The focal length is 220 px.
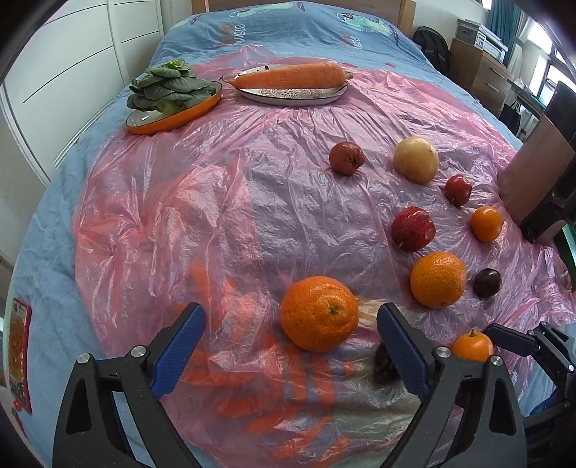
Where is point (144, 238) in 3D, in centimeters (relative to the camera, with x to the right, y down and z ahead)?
(-11.0, -0.4, 14.3)

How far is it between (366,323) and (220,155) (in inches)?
7.42

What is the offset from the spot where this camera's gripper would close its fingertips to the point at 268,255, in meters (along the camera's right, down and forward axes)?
(-0.013, -0.027, 0.015)

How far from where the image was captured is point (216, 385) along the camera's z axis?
0.103 metres

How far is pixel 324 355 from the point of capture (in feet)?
0.395

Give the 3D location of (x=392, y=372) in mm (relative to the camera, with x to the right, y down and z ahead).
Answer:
(65, 81, 112)

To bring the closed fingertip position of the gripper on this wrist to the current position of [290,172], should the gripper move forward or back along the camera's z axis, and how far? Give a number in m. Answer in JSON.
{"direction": "forward", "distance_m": 0.054}

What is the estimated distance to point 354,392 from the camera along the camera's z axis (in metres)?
0.107

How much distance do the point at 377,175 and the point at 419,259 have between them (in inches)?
3.49

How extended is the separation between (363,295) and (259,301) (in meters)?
0.068

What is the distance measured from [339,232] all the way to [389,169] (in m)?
0.102

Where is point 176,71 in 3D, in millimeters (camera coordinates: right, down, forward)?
(-165, -252, 218)

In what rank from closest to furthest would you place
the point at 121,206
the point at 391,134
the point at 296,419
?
the point at 296,419 < the point at 121,206 < the point at 391,134

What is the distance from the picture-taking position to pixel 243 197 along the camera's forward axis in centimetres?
16.5

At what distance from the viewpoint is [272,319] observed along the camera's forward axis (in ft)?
0.420

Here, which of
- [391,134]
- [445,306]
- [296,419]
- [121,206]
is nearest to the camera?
[296,419]

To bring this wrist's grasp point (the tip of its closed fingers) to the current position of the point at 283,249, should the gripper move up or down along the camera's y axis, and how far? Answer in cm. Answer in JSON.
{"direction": "up", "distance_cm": 3.1}

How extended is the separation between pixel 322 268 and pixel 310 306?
0.041 m

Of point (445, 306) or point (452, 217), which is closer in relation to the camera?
point (445, 306)

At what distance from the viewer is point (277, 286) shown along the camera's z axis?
13.8cm

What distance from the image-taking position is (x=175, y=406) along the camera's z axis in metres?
0.096

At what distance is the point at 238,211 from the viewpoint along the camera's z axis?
159 mm

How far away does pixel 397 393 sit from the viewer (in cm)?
10.5

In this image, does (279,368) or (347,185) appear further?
(347,185)

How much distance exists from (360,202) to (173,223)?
14.6 centimetres

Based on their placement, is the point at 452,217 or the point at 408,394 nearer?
the point at 408,394

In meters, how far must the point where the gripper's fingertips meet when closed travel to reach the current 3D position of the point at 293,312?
0.019
